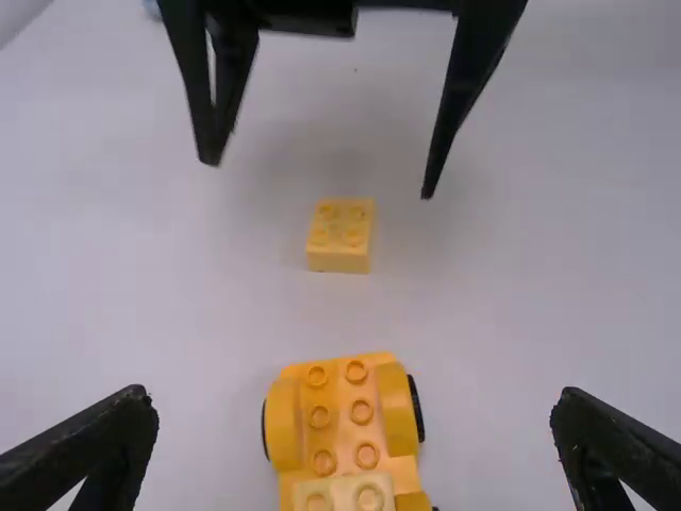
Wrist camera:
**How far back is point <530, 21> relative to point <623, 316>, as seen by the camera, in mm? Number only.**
153

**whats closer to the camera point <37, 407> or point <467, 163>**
point <37, 407>

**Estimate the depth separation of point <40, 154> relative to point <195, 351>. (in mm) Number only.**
110

